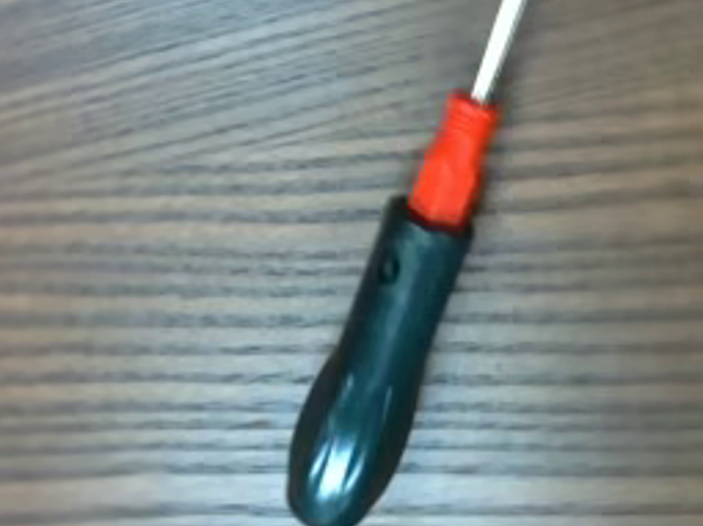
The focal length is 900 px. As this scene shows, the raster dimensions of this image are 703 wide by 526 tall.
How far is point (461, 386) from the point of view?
0.195 meters

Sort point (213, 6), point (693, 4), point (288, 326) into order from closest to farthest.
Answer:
point (693, 4) < point (213, 6) < point (288, 326)

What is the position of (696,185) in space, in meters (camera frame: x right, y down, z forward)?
(0.067, -0.015, 0.166)

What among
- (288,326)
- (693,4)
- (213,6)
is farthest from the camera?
(288,326)

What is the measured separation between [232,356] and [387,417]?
42 mm

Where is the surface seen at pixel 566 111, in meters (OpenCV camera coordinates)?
(0.041, -0.029, 0.168)

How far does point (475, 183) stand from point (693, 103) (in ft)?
0.143

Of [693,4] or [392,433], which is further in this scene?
[392,433]

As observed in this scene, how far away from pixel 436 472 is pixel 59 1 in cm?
12.5

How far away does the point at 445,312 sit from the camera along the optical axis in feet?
0.621

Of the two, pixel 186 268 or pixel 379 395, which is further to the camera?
pixel 186 268

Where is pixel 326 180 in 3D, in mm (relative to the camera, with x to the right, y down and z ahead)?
(-4, -16, 186)

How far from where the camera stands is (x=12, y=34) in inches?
7.58

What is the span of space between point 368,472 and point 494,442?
3.1cm

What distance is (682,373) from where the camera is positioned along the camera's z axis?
0.591 feet

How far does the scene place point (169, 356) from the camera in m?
0.211

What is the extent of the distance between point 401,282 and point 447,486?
0.197ft

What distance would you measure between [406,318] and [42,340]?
91mm

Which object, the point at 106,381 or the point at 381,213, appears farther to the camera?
the point at 106,381

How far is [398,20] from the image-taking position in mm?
171

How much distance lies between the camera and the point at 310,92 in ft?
0.592

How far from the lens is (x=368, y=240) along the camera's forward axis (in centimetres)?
18.9

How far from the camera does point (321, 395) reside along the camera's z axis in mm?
186
